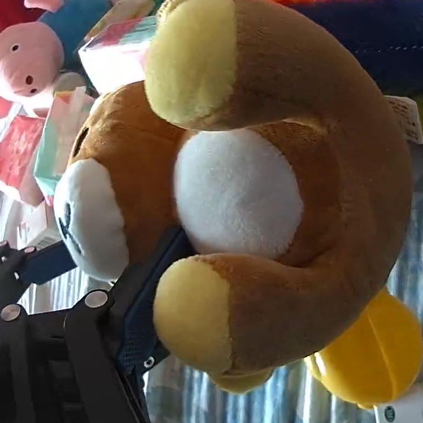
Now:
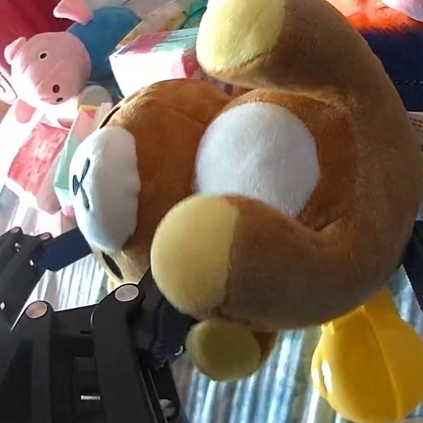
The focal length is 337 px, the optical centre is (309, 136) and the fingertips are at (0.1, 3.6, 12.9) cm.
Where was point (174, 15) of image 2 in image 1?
[143, 2]
